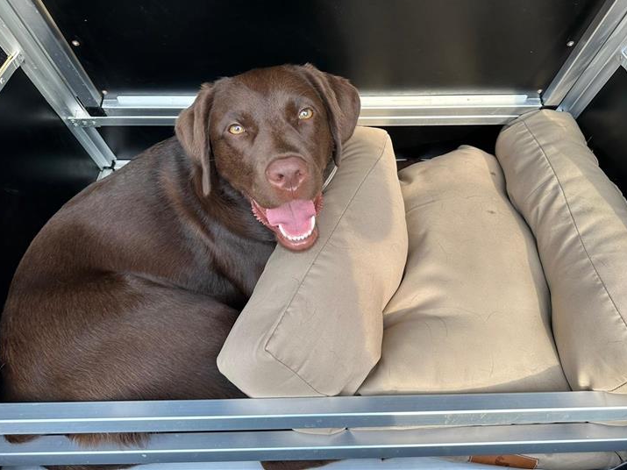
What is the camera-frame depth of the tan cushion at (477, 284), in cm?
48.6
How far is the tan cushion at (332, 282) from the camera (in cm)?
40.8
